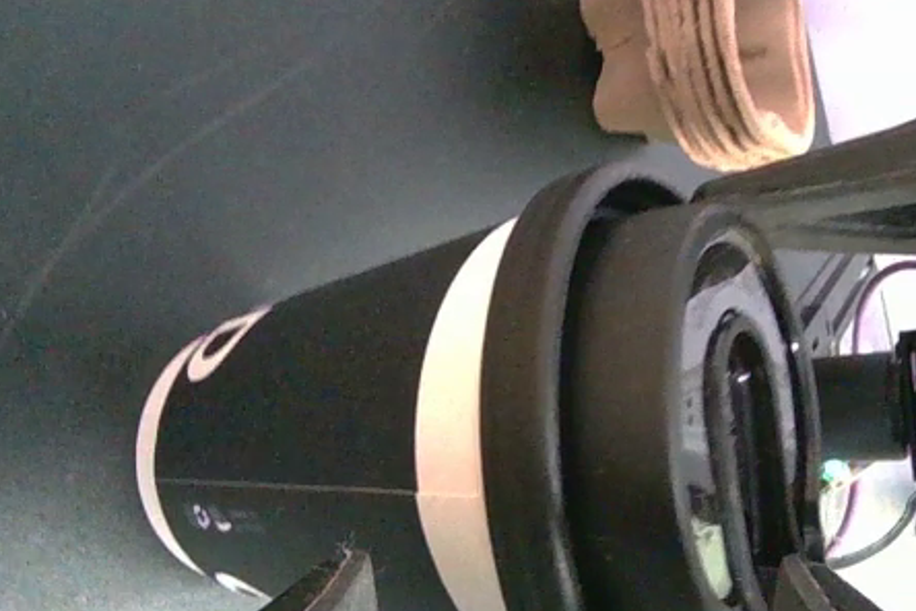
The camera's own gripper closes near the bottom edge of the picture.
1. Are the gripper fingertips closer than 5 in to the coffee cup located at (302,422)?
Yes
